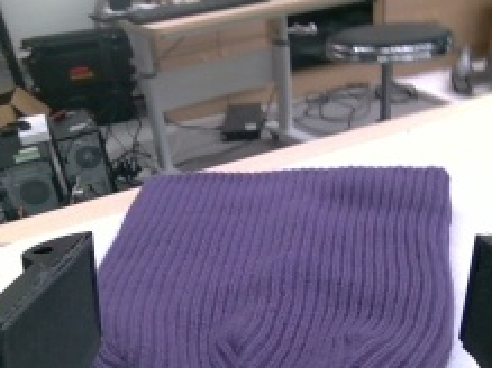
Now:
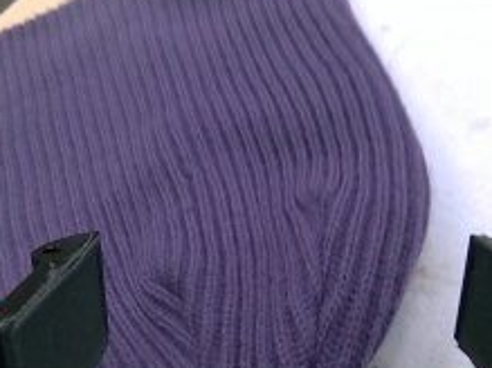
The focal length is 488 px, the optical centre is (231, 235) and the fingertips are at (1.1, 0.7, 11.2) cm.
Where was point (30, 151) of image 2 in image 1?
[190, 242]
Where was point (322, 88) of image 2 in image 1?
[399, 280]
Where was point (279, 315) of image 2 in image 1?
out of view
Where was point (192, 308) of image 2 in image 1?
[242, 362]
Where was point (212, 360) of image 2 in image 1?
out of view
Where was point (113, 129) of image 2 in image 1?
[249, 250]
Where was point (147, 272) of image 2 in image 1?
[224, 334]
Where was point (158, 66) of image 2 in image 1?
[298, 227]
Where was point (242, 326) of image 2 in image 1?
out of view
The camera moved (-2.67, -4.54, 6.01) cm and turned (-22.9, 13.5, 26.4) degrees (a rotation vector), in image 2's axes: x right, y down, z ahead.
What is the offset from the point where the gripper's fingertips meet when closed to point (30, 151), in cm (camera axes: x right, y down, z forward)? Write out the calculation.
Match in image 1: (190, 242)
Lens distortion: small
Corrected for the turn = (190, 242) rotated by (22.9, -13.5, -26.4) degrees = (25, 88)
Disparity in y = 88 - 151 = -63 px
Pixels from centre = 88 - 235 = -147 px
Depth = (focal length * move down - pixels from centre * move ahead) / disparity = (488 * (-4.54) - (-147) * 6.01) / (-63) = (-2215.52 - (-883.47)) / (-63) = -1332.05 / (-63) = 21.1 cm
Right of the camera = (x - centre x) * depth / focal length = (30 - 231) * 21.1 / 488 = -8.7 cm
Down from the camera = (y - centre y) * depth / focal length = (151 - 235) * 21.1 / 488 = -3.6 cm
Offset = (right, down, depth) - fingertips = (-8.7, -3.6, 21.1) - (1.1, 0.7, 11.2) = (-9.8, -4.3, 9.9) cm
Is that point where the fingertips would close? no
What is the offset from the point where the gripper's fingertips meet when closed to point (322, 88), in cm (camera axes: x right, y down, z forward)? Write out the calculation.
Match in image 1: (399, 280)
Lens distortion: small
Corrected for the turn = (399, 280) rotated by (22.9, -13.5, -26.4) degrees = (244, 32)
Disparity in x = 244 - 322 = -78 px
Pixels from centre = 244 - 231 = 13 px
Depth = (focal length * move right - pixels from centre * move ahead) / disparity = (488 * (-2.67) - 13 * 6.01) / (-78) = (-1302.96 - 78.13) / (-78) = -1381.09 / (-78) = 17.7 cm
Right of the camera = (x - centre x) * depth / focal length = (322 - 231) * 17.7 / 488 = 3.3 cm
Down from the camera = (y - centre y) * depth / focal length = (88 - 235) * 17.7 / 488 = -5.3 cm
Offset = (right, down, depth) - fingertips = (3.3, -5.3, 17.7) - (1.1, 0.7, 11.2) = (2.2, -6.0, 6.5) cm
Is that point where the fingertips would close? no
